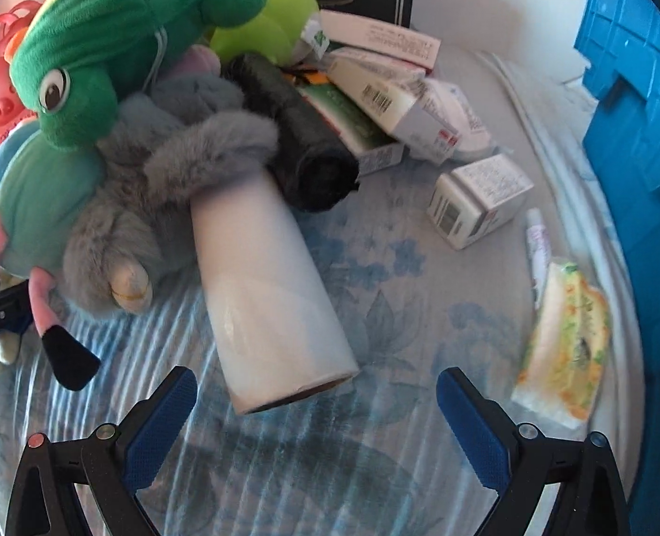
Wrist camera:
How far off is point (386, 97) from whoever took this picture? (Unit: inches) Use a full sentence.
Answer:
From where the picture was taken, point (386, 97) is about 5.1 inches away.
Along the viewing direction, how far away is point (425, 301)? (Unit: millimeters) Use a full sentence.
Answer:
The camera is separated from point (425, 301) by 134 millimeters.
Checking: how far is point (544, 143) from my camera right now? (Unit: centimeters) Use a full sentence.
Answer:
In camera coordinates, point (544, 143) has a depth of 19.3 centimeters.
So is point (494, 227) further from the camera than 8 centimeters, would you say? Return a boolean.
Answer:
True
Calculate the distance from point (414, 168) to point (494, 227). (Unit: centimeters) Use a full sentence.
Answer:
Going straight from point (414, 168) to point (494, 227) covers 6.4 centimeters.
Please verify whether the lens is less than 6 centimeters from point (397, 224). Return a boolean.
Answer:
False
